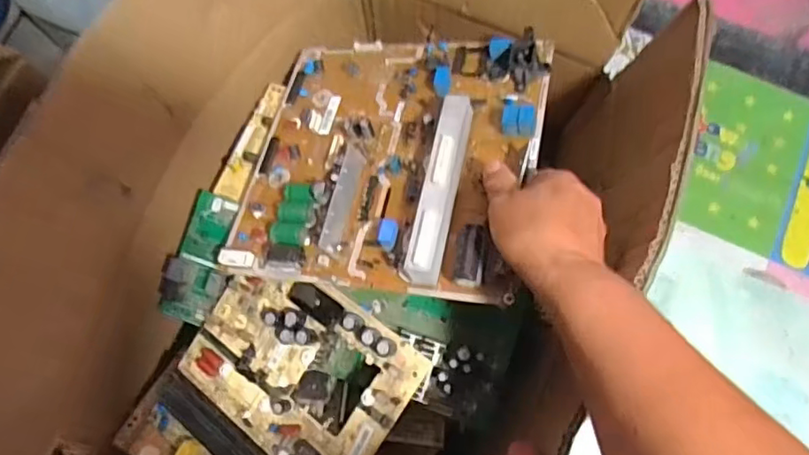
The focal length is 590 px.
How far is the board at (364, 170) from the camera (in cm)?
48.4
